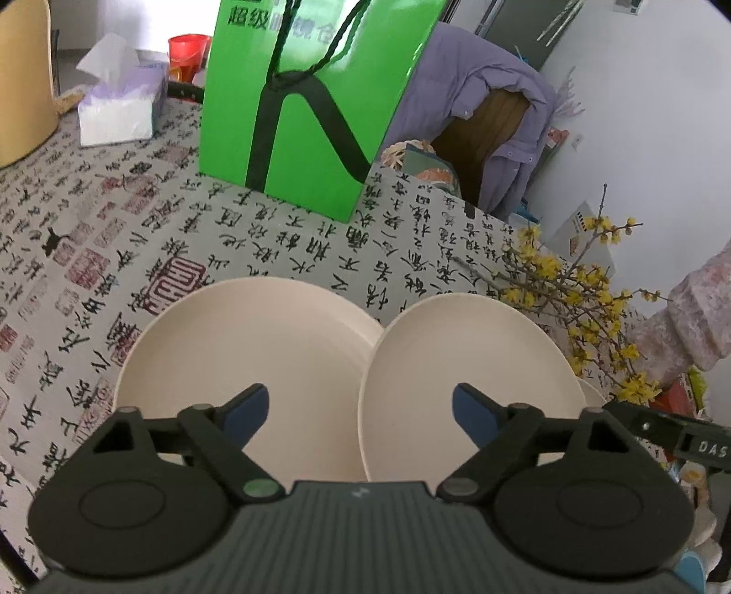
Input: What's the z-distance of pixel (x=344, y=153) from the camera, in cm? Round it. Leave out the unit.
Output: 29
Input: What's the length of the vector from the green bag at (x=310, y=105) to pixel (x=344, y=153), in cm? Round it. Leave out the unit.
Output: 5
Input: What margin of depth does pixel (x=590, y=103) have over pixel (x=530, y=384), in cm? Round it. Leave out the unit.
Output: 103
Input: Report the depth value at the green bag at (x=310, y=105). (Unit: cm) Round it. Leave out the unit.
Output: 26
Input: What is the distance between pixel (x=590, y=103) and pixel (x=158, y=73), measured point to point, in cm? Round it. Leave out the unit.
Output: 196
Input: Could you check which is nearer to the camera, pixel (x=403, y=427) or pixel (x=540, y=292)?
Output: pixel (x=403, y=427)
